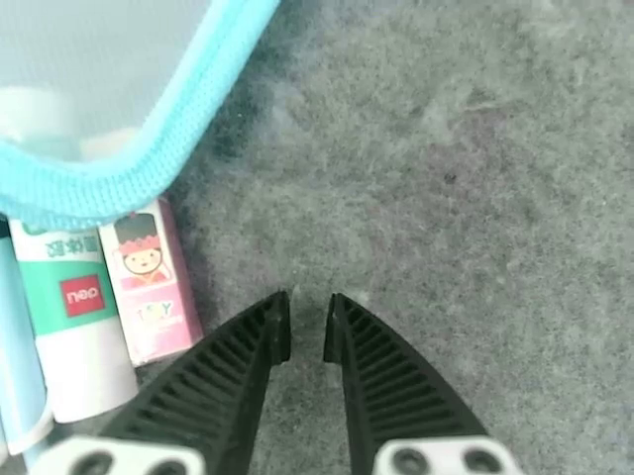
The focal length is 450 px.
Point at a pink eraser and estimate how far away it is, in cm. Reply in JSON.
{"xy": [154, 282], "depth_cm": 12.7}
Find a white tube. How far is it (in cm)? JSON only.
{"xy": [74, 327], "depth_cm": 12.1}
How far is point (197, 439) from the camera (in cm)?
8.1
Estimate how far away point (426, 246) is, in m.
0.15
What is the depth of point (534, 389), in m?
0.15
